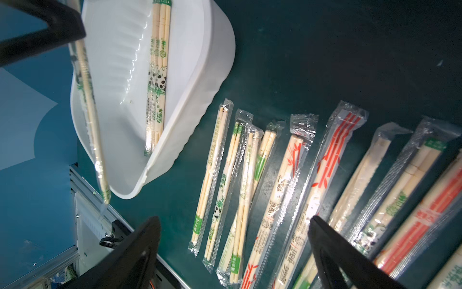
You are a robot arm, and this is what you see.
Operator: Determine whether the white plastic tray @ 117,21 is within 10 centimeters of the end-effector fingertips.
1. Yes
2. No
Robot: 2
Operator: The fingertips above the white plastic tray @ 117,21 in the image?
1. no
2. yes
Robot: 1
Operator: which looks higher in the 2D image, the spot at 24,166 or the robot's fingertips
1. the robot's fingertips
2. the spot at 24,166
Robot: 2
